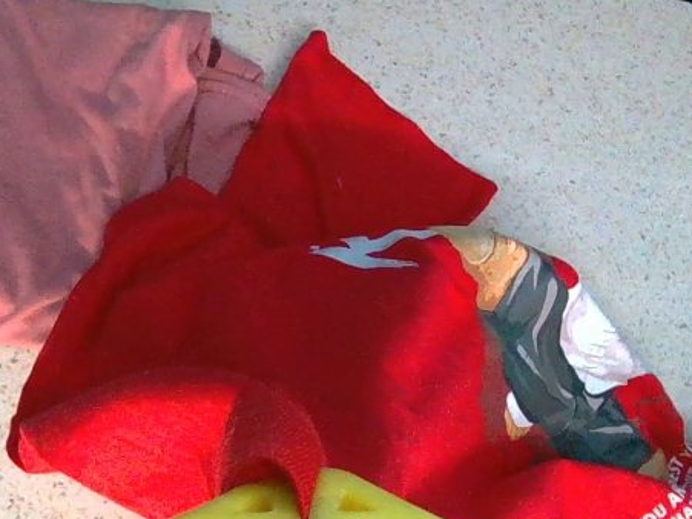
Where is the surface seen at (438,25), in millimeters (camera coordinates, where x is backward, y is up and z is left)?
(-462, 175, -68)

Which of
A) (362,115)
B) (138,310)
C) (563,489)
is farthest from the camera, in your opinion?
(362,115)

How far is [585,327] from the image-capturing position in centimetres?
35.7

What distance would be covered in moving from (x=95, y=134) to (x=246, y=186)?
3.72 inches

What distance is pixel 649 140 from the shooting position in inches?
19.77

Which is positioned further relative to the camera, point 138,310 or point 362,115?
point 362,115

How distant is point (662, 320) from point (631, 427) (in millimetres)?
110

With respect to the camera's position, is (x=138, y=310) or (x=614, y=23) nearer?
(x=138, y=310)

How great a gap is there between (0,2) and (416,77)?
27.4cm

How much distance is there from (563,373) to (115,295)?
0.256 meters

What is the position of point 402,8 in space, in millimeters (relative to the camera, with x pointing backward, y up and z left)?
(-455, 185, -41)

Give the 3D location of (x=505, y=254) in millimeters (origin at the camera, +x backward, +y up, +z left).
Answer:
(-310, 2, -80)

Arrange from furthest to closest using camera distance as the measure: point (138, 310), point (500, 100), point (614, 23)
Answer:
1. point (614, 23)
2. point (500, 100)
3. point (138, 310)

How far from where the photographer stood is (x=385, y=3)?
0.451 meters

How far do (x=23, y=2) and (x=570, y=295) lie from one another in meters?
0.352

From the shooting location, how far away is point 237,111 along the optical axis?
376mm

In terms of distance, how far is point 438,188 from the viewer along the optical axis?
16.88 inches

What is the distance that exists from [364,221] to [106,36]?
195 mm

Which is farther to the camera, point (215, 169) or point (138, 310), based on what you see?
point (215, 169)

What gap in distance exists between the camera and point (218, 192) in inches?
14.73

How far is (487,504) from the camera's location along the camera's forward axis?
0.312 meters

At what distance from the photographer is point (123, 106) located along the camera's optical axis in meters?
0.336

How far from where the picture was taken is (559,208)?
0.462 metres
